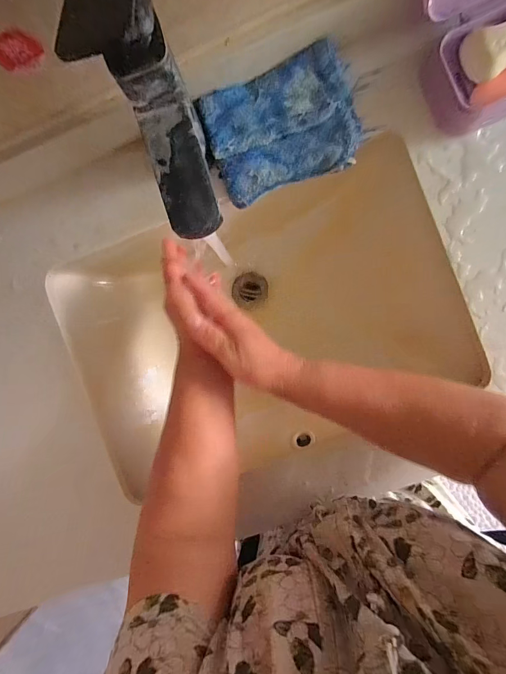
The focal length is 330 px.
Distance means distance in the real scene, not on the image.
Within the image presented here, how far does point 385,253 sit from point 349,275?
0.188ft

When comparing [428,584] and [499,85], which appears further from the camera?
[499,85]

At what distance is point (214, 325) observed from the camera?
308 mm

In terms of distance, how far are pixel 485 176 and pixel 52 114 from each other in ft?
1.422

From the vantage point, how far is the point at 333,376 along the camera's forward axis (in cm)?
29.4

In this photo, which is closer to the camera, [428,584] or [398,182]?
[428,584]

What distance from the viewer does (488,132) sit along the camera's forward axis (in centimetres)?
33.3

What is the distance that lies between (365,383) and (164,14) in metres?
0.353

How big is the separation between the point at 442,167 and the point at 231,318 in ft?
0.883

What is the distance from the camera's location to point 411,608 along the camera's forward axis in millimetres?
178

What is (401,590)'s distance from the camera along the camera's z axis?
189 mm

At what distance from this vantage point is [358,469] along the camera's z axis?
35.5cm

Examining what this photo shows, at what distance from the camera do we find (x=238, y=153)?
1.130ft

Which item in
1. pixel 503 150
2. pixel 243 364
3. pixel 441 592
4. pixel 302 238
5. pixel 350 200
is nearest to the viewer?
pixel 441 592

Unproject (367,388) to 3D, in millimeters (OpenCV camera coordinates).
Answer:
(99, 44, 283)

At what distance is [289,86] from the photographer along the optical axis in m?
0.341

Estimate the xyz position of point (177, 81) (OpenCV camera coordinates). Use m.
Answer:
(-0.056, -0.190, 0.244)

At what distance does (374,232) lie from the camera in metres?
0.426

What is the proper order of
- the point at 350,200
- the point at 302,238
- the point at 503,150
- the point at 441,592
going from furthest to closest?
the point at 302,238 → the point at 350,200 → the point at 503,150 → the point at 441,592

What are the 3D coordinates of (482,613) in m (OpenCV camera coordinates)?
(0.115, 0.139, 0.165)

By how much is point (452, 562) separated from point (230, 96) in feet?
1.416

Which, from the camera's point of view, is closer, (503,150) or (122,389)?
(503,150)

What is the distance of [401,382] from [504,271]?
180 mm
